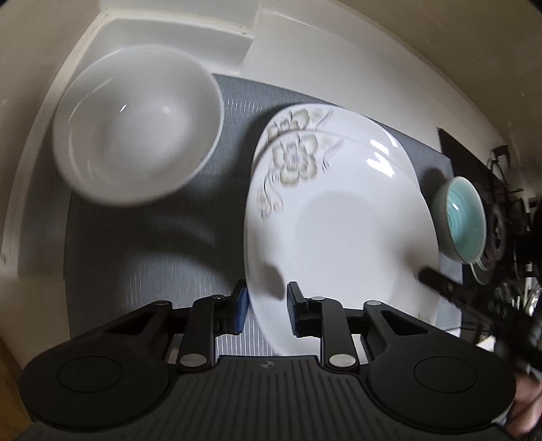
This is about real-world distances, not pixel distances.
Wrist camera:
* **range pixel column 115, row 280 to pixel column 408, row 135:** 37.2 centimeters
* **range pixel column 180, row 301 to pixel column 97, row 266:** 6.6 centimeters
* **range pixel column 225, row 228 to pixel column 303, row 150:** 8.4 centimeters
